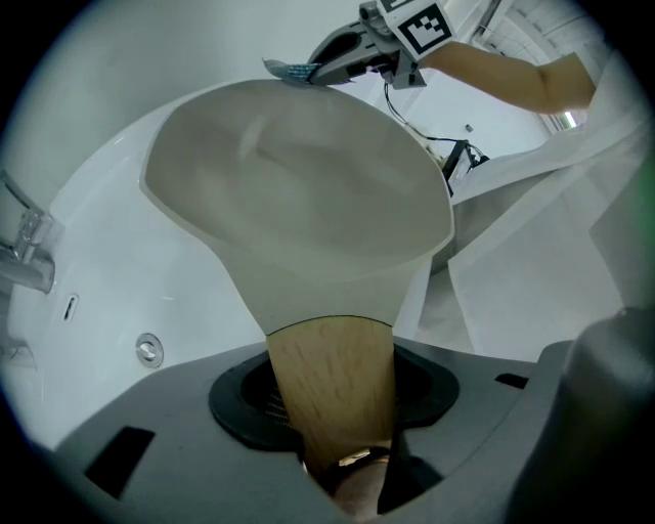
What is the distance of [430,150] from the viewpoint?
50.31 inches

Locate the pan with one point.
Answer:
[298, 184]
